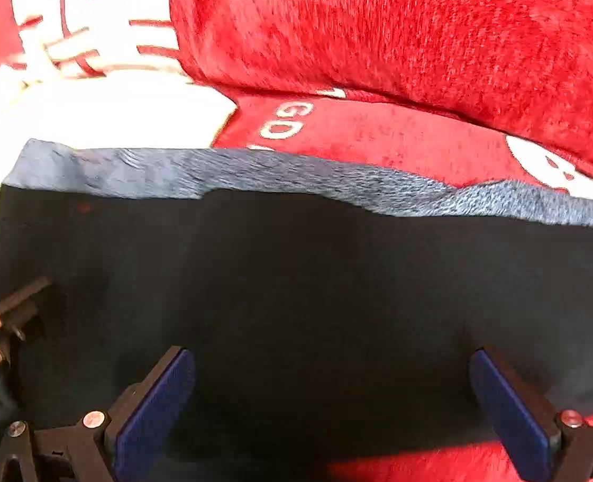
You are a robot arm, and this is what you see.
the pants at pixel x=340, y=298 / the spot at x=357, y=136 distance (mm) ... 132
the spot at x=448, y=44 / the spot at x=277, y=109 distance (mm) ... 150
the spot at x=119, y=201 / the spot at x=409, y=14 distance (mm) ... 234
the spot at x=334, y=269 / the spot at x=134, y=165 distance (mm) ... 156
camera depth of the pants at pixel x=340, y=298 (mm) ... 146
